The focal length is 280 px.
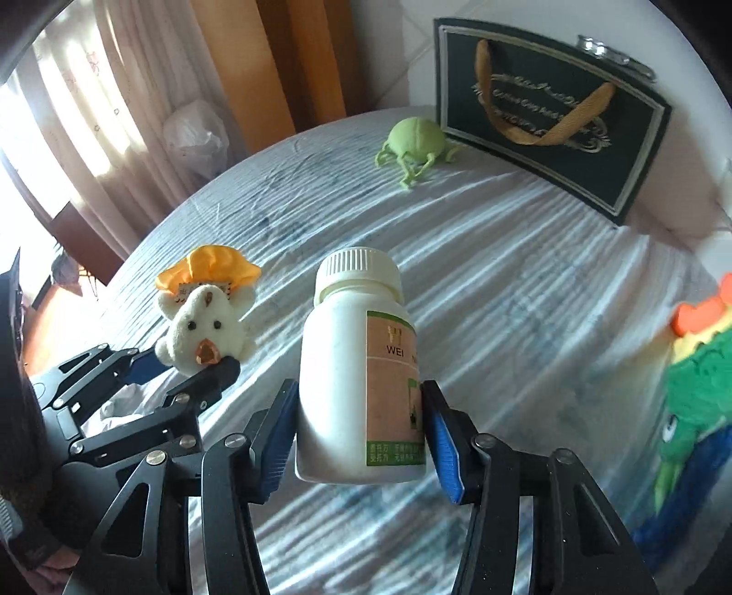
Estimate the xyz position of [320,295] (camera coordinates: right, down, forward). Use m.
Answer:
(-0.019, -0.008, 0.129)

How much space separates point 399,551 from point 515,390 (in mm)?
128

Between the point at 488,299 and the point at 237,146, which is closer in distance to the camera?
the point at 488,299

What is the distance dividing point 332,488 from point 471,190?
292 millimetres

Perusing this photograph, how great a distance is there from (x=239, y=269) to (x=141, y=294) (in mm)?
201

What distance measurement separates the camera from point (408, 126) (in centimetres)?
26.0

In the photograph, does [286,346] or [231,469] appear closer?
[231,469]

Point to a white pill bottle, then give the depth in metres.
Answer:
(351, 380), 0.098 metres

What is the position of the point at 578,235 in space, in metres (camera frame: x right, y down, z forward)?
(0.222, -0.077, 0.215)

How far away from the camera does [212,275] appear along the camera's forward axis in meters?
0.165

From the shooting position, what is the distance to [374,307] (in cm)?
11.1

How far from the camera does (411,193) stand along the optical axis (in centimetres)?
26.4

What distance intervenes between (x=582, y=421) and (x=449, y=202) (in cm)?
22.6

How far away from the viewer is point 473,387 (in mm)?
169

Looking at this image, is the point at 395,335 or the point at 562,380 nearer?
the point at 395,335

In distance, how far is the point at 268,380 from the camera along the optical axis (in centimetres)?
19.0

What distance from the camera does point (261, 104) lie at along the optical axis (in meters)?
0.477

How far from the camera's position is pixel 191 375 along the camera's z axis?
13.8 centimetres
